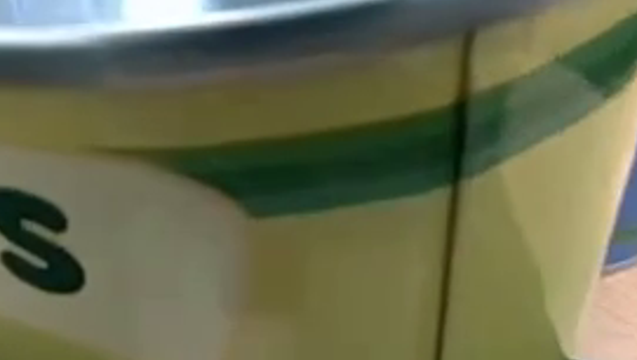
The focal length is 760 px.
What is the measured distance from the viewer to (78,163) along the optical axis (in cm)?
5.0

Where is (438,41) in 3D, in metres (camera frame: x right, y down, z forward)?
(0.007, -0.008, 0.048)

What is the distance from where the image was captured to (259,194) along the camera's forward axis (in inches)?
2.04

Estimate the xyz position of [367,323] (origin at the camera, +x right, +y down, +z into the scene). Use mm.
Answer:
(4, 11, 61)

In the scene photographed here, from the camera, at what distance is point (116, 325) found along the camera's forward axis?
0.196ft

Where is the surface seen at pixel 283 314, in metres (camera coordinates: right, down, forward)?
(-0.003, 0.010, 0.058)

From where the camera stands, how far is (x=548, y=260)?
2.67 inches

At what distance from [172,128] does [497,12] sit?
0.021m

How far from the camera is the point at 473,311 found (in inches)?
2.58

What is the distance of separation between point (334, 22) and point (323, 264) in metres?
0.019

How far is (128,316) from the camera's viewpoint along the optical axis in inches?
2.31

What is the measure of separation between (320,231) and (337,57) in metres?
0.013

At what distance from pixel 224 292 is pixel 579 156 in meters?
0.029

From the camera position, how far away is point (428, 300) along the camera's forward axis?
62 millimetres

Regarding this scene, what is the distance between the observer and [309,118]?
0.161 ft

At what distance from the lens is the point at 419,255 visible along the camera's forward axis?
5.9 cm
